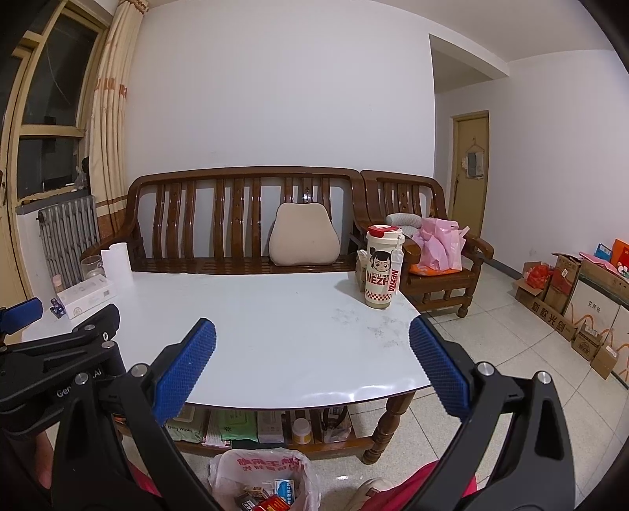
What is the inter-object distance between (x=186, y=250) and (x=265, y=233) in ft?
1.836

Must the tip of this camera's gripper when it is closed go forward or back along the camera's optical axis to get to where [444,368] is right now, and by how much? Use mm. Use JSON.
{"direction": "back", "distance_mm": 47}

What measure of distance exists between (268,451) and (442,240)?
1284 mm

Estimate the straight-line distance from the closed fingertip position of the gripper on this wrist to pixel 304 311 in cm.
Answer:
44.5

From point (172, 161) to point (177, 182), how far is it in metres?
0.165

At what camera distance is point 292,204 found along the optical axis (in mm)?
1514

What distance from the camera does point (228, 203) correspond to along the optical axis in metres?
1.534

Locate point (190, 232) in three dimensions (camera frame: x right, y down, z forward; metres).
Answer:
(-0.840, -0.136, 1.481)

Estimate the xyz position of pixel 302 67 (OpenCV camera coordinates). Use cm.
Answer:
(-8.5, -131.0, 134.7)

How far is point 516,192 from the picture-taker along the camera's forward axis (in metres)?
1.910

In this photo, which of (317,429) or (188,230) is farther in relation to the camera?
(188,230)

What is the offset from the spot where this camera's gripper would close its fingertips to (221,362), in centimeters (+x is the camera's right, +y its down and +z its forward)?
(-16.8, 16.1, 25.0)

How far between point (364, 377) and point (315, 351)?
0.356 ft

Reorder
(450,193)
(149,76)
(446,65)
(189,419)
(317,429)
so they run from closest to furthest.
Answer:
1. (189,419)
2. (317,429)
3. (149,76)
4. (446,65)
5. (450,193)

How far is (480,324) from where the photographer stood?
4.200 feet

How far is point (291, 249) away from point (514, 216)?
2.441 metres

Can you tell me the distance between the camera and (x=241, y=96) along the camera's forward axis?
1354 mm

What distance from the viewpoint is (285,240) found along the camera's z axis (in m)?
1.400

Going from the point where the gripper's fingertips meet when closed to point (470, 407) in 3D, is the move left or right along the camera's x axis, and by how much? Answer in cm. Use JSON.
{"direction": "right", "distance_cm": 5.5}

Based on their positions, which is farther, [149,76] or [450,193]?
[450,193]

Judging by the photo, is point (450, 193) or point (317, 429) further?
point (450, 193)

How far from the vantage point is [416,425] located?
0.688 meters

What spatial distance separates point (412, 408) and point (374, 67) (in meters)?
2.139

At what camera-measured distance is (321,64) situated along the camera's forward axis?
1.357m

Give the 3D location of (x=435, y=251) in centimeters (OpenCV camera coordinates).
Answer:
(66.4, -0.3, 121.4)

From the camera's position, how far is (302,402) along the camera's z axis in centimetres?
31.7

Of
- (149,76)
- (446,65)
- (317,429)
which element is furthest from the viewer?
(446,65)
